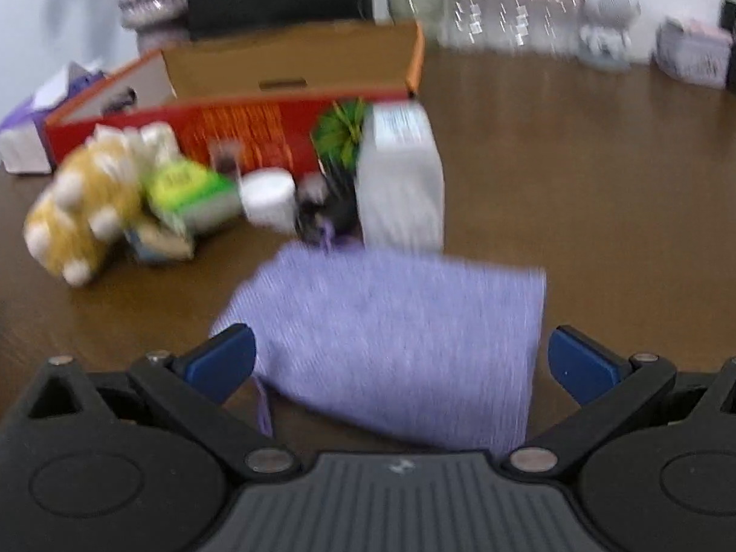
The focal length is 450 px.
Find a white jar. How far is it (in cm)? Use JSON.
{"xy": [269, 198], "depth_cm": 28.3}
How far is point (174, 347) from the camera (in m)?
0.205
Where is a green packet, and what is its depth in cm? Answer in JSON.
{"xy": [191, 192], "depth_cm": 25.2}
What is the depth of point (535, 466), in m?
0.055
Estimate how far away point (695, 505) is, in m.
0.039
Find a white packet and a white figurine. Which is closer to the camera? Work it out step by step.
White packet: pixel (402, 180), depth ≈ 22.6 cm
White figurine: pixel (608, 23), depth ≈ 53.6 cm
Depths: 22.6 < 53.6
Closer: white packet
